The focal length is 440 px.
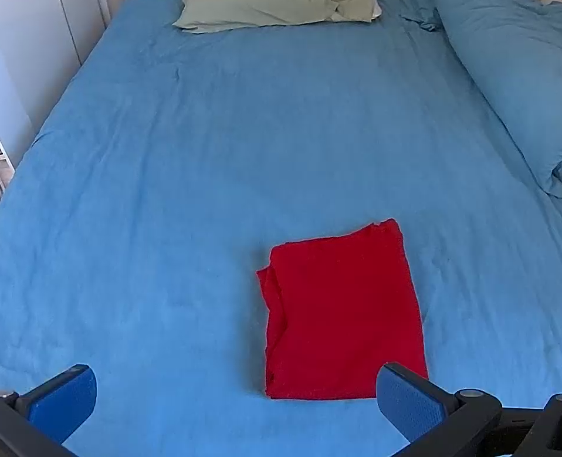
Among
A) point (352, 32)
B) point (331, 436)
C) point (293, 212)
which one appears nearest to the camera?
point (331, 436)

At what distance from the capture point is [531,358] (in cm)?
57.7

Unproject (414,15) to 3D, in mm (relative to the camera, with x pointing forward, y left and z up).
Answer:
(1384, -485, 764)

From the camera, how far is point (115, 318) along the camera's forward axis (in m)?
0.63

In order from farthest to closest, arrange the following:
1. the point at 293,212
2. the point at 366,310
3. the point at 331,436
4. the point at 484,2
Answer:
1. the point at 484,2
2. the point at 293,212
3. the point at 366,310
4. the point at 331,436

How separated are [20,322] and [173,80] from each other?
2.449ft

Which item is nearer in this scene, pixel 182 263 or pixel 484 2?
pixel 182 263

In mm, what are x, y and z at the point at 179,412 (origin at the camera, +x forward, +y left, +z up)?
(533, 133, -243)

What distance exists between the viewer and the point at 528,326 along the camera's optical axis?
61.5 cm

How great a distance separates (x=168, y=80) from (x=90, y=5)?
949 millimetres

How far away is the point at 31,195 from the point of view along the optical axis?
0.79 metres

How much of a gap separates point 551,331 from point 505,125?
0.54 metres

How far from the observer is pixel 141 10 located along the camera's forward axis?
4.676 ft

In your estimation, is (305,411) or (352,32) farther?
(352,32)

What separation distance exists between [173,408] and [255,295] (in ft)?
0.69

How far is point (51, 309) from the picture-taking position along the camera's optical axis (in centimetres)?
63.6

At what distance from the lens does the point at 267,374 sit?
1.854 feet

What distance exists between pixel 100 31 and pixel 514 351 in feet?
6.36

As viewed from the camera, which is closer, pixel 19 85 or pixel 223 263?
pixel 223 263

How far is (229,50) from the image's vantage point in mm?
1208

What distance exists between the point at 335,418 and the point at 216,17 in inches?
49.03

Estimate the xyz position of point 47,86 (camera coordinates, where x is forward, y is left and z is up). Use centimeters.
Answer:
(134.3, 81.2, 52.5)

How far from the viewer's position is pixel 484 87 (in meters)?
1.01
